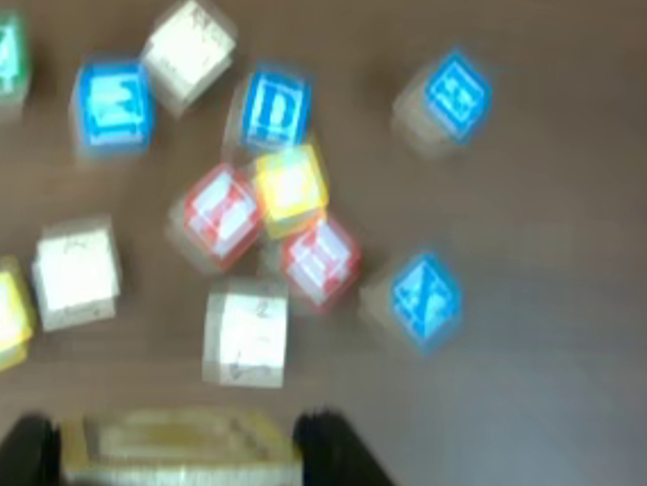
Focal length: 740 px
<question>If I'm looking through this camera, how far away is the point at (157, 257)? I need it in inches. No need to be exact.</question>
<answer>Roughly 13 in.</answer>
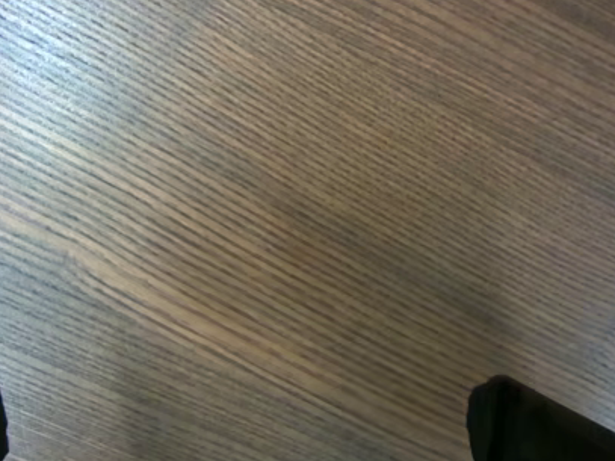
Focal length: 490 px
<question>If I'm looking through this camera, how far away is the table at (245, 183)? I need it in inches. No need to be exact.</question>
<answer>Roughly 6 in.</answer>
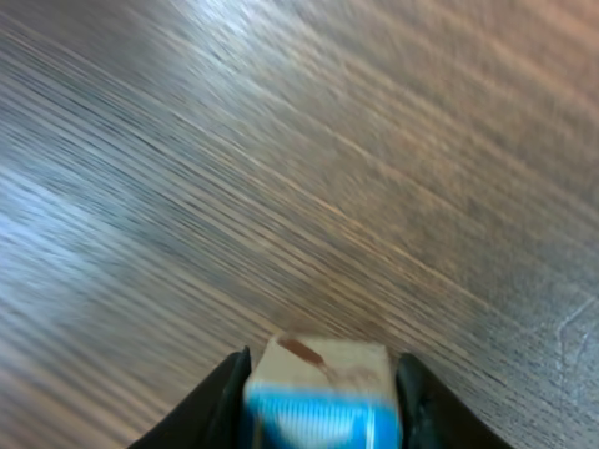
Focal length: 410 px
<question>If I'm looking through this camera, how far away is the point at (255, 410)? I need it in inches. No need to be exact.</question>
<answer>Roughly 3 in.</answer>
